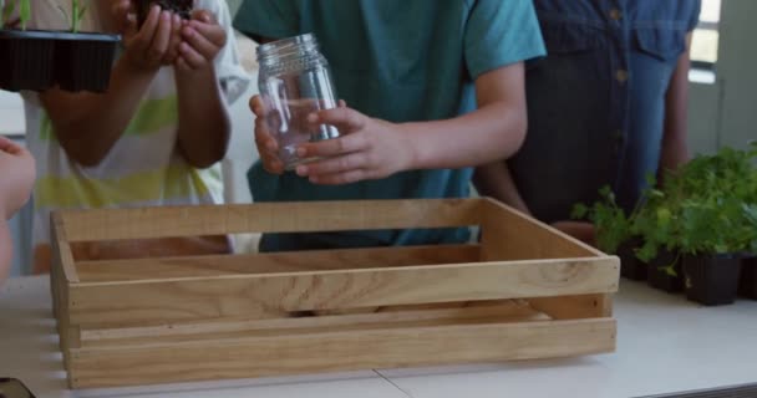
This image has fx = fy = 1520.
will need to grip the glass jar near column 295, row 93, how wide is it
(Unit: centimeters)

roughly 7.1 cm

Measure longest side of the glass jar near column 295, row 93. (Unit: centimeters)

12.2 cm end to end.

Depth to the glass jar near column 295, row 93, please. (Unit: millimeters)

Maybe 1474 mm.

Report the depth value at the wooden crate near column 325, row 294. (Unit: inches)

I'd estimate 52.4 in.

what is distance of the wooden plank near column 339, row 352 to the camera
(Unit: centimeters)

Its depth is about 133.9 cm.

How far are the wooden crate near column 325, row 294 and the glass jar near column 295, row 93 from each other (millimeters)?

About 236 mm, straight-line.

